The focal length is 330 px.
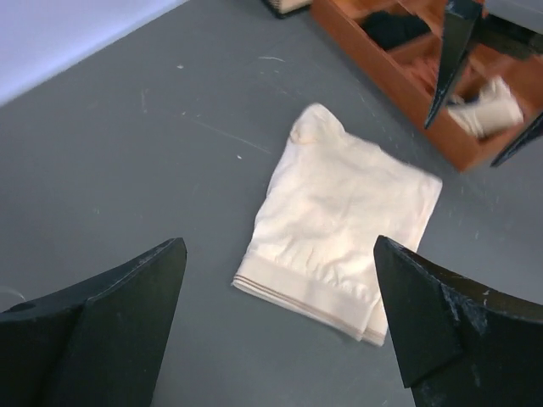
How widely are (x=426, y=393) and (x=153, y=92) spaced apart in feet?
1.602

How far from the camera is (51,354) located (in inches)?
2.49

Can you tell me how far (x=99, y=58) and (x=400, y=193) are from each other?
1.594 ft

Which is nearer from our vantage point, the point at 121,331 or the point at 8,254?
the point at 121,331

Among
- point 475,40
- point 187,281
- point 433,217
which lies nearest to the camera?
point 475,40

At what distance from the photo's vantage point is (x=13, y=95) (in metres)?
0.480

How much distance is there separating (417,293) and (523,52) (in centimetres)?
24.6

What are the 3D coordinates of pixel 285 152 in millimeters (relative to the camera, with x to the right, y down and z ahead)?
(12, -64, 411)

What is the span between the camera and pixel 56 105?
47.0cm

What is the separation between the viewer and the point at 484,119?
395 millimetres

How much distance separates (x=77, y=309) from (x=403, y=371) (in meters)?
0.103

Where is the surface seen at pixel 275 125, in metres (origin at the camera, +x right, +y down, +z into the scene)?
(-0.001, -0.106, 0.445)

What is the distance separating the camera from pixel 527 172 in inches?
16.07

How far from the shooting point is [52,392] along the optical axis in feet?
0.222

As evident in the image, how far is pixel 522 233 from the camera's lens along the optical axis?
0.373 metres

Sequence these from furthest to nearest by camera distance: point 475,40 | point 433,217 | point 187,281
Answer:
point 433,217
point 187,281
point 475,40

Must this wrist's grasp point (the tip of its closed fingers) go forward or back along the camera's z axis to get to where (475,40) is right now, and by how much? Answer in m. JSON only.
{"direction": "forward", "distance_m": 0.085}

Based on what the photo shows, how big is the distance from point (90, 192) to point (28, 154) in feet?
0.373

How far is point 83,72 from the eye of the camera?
0.496 m

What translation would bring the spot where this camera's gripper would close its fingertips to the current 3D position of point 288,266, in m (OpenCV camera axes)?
(0.012, 0.046, 0.194)

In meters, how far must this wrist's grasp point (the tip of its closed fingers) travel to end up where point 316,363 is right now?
0.221

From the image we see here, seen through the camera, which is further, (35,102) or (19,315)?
(35,102)

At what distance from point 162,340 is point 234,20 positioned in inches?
21.52

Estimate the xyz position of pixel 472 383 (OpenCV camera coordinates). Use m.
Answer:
(0.044, 0.040, 0.073)

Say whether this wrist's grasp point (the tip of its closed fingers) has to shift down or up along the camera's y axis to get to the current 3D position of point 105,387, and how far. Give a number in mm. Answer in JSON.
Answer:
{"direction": "down", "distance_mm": 27}

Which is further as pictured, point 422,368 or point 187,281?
point 187,281

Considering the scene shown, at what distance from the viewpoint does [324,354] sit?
323mm
